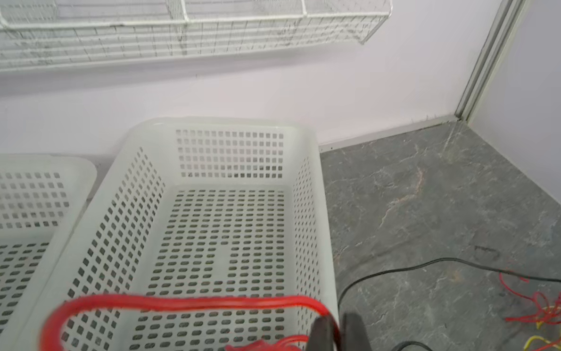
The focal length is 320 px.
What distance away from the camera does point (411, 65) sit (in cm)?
62.2

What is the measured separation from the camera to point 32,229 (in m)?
0.488

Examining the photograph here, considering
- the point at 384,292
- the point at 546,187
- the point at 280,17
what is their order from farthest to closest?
1. the point at 546,187
2. the point at 384,292
3. the point at 280,17

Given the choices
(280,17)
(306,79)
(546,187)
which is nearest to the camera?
(280,17)

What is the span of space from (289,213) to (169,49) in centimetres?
28.8

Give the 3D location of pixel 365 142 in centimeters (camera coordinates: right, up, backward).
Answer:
(18.5, 6.6, -65.4)

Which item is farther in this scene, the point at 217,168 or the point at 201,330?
the point at 217,168

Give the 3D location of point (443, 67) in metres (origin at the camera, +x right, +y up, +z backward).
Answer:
(0.371, 0.229, -0.656)

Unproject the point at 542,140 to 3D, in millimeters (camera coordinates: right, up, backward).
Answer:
(565, 70, -598)

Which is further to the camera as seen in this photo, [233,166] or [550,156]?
[550,156]

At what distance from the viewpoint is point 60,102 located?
46.1 centimetres

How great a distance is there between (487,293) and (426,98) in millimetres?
433

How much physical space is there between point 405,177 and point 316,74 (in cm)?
24.8

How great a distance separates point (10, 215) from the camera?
478 mm

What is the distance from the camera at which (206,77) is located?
19.82 inches

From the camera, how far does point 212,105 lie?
53.4 centimetres

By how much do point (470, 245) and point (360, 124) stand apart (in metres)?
0.316

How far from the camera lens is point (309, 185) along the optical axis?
450mm

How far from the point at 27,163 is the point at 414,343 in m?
0.523

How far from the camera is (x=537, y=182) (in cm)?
62.8

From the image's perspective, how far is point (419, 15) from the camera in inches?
21.70

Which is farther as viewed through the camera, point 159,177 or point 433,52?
point 433,52

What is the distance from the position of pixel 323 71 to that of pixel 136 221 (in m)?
0.367
